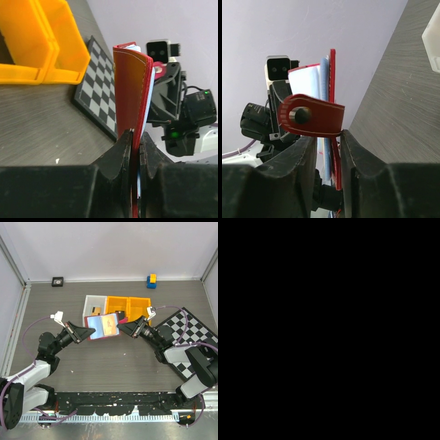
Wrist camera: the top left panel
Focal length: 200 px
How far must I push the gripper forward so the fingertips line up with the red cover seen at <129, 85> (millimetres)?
14 mm
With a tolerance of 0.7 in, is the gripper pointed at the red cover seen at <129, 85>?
no
